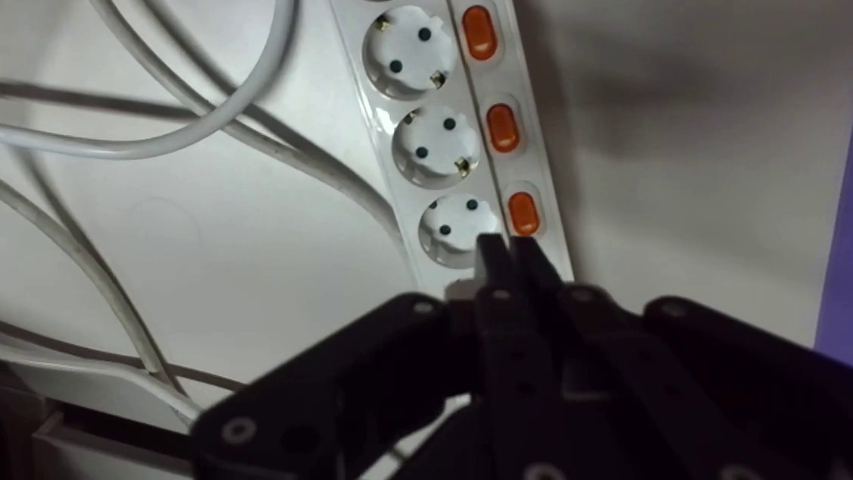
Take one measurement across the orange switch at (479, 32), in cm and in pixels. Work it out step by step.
Actual span ≈ 2.2 cm
Endpoints: (473, 6), (486, 59)
Span in the image = √((486 − 473)² + (59 − 6)²) = 55 px
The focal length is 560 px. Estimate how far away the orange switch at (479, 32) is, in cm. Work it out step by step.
Distance = focal length × actual span / span in the image = 560 × 2.2 / 55 = 22.4 cm
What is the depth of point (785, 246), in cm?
29.6
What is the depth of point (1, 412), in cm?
37.8
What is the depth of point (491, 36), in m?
0.229
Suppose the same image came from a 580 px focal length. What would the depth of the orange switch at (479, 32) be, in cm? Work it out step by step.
Distance = focal length × actual span / span in the image = 580 × 2.2 / 55 = 23.2 cm
